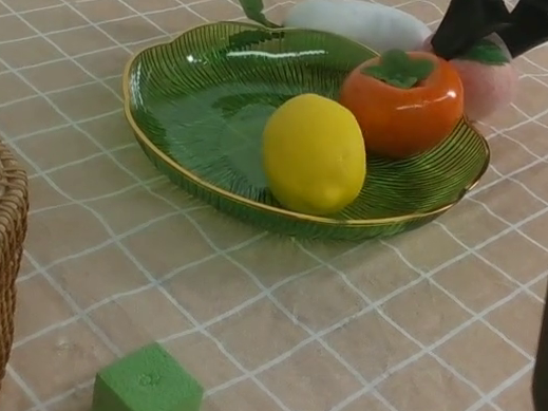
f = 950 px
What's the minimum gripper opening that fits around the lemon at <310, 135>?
0.062 metres
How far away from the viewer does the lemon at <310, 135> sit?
0.562 metres
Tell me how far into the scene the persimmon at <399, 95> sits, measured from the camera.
0.620 metres
